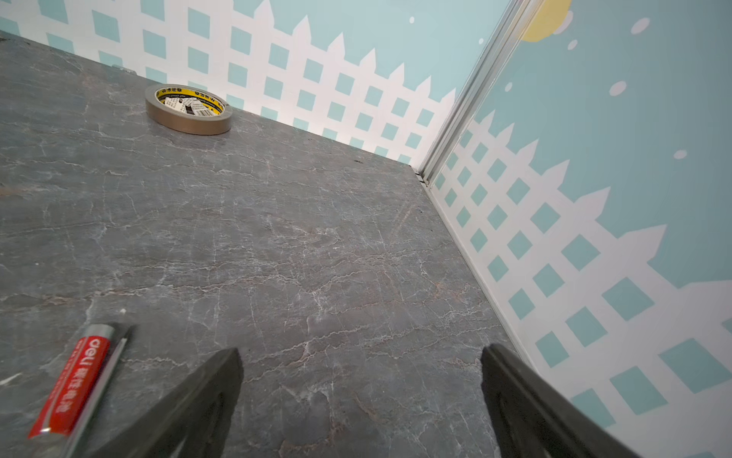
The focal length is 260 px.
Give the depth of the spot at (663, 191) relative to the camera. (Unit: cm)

24.0 cm.

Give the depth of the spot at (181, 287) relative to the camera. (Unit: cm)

19.1 cm.

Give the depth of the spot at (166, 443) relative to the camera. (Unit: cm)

6.1 cm.

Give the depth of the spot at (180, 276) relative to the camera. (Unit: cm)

19.7 cm.

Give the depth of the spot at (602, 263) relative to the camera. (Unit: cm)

27.0 cm.

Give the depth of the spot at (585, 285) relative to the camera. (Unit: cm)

27.9 cm.

